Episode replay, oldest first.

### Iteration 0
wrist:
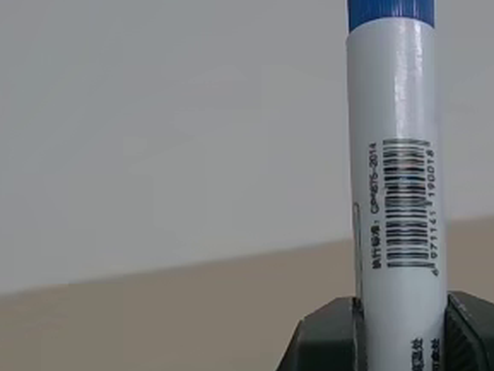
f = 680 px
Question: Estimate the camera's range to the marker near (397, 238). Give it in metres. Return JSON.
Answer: {"value_m": 0.089}

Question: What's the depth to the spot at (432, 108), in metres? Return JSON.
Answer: {"value_m": 0.097}

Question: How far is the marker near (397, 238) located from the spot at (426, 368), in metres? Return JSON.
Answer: {"value_m": 0.018}

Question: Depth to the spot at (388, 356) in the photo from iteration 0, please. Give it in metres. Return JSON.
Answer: {"value_m": 0.083}

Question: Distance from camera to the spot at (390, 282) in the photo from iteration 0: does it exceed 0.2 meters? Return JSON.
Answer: {"value": false}


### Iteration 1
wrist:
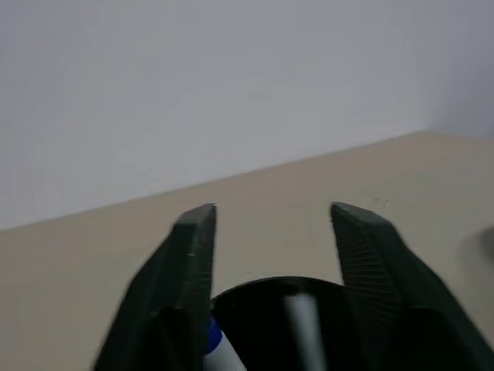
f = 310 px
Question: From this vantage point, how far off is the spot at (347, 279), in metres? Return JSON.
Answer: {"value_m": 0.089}

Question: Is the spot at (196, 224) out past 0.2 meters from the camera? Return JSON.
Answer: {"value": false}

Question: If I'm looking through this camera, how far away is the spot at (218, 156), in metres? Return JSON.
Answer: {"value_m": 0.611}

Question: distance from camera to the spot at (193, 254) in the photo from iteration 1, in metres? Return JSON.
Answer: {"value_m": 0.068}

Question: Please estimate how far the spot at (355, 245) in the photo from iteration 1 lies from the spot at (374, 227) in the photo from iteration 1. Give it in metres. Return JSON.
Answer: {"value_m": 0.008}

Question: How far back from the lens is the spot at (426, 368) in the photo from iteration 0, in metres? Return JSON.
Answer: {"value_m": 0.083}

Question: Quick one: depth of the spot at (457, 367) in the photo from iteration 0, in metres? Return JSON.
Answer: {"value_m": 0.077}

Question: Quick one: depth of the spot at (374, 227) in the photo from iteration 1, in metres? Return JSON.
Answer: {"value_m": 0.075}

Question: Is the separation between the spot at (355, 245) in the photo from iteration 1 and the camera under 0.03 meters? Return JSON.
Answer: {"value": false}

